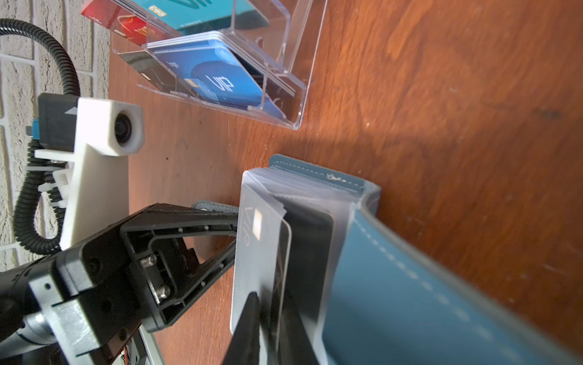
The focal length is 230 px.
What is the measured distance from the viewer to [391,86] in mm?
100

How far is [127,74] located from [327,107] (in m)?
0.384

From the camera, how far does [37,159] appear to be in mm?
123

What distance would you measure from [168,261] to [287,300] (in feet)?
0.303

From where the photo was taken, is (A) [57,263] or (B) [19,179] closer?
(A) [57,263]

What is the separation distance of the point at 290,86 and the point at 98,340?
0.152 metres

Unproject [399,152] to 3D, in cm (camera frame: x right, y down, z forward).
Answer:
(4.4, -1.2, 9.9)

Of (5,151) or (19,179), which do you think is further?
(19,179)

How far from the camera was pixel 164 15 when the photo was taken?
12.8 centimetres

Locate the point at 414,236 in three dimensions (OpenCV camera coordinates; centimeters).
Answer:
(4.9, 2.0, 9.8)

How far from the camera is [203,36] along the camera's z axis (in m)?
0.090

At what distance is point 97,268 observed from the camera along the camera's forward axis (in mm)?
106

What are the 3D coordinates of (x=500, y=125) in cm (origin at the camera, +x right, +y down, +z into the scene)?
(6.7, -1.8, 8.1)

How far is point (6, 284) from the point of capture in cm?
12.8

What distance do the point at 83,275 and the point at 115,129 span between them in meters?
0.075

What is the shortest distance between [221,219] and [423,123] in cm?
11.5

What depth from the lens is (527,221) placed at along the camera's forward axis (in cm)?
7.9

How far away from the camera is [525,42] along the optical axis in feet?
0.250

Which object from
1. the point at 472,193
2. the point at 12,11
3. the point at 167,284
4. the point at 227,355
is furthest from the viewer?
the point at 12,11

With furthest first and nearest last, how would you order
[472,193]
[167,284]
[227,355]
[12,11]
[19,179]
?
[19,179] > [12,11] > [167,284] > [472,193] > [227,355]

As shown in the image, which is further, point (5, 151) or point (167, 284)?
point (5, 151)

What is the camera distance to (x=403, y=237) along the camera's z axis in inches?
3.95

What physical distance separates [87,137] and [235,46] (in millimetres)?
99
